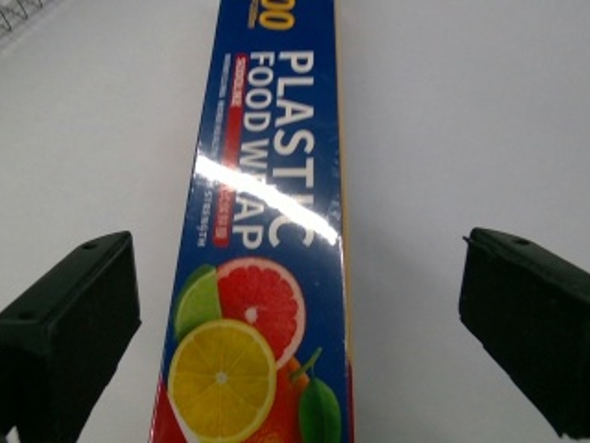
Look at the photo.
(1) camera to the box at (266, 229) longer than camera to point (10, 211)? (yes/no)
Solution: No.
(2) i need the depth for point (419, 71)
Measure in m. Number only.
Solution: 0.231
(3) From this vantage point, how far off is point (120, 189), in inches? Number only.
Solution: 7.6
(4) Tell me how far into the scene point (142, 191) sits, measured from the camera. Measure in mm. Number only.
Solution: 194
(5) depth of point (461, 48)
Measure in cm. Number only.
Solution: 23.9
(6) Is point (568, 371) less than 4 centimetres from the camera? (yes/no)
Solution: No.
